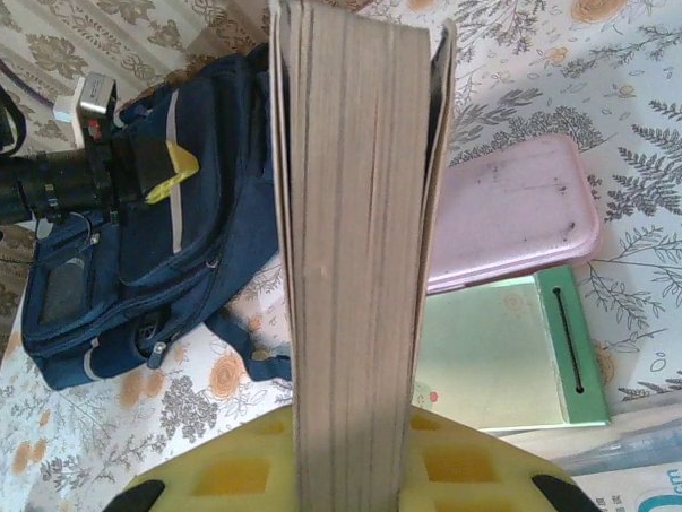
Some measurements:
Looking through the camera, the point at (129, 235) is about 47.9 centimetres away.
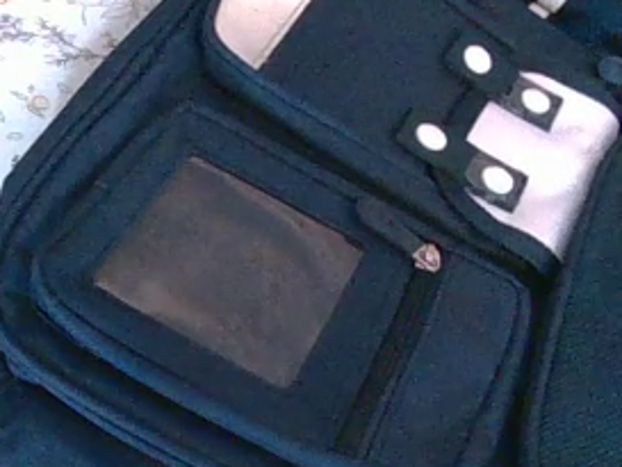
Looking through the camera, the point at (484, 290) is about 34.5 centimetres away.
